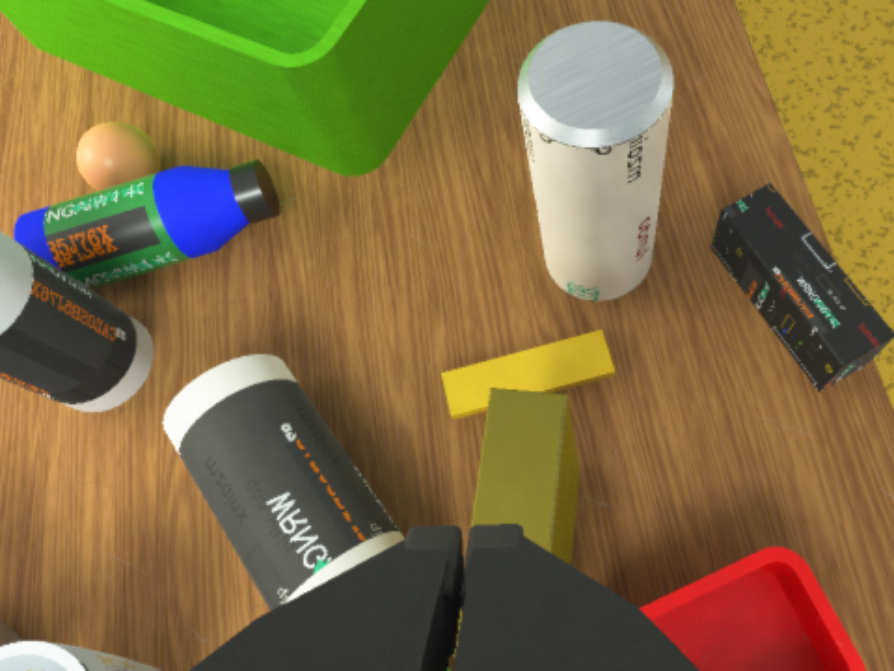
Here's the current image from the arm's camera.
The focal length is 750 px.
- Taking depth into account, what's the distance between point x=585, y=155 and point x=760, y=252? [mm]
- roughly 114 mm
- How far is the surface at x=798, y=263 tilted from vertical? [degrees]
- roughly 90°
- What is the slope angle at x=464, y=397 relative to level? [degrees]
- roughly 0°
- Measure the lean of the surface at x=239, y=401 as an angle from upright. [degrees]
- roughly 71°
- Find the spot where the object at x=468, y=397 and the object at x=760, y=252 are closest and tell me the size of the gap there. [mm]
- roughly 69 mm
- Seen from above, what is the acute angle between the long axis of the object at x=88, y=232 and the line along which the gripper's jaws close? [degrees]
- roughly 15°
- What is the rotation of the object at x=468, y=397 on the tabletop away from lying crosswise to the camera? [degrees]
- roughly 12°
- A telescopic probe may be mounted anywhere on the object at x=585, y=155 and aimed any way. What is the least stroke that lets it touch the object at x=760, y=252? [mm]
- roughly 29 mm
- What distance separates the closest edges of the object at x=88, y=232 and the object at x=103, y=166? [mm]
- roughly 6 mm
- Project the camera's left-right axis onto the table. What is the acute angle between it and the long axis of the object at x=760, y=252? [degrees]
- roughly 63°
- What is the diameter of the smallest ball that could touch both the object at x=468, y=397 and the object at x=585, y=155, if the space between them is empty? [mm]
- roughly 16 mm
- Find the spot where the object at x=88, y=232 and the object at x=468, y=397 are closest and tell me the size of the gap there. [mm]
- roughly 121 mm
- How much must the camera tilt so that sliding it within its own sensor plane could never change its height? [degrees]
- roughly 24°
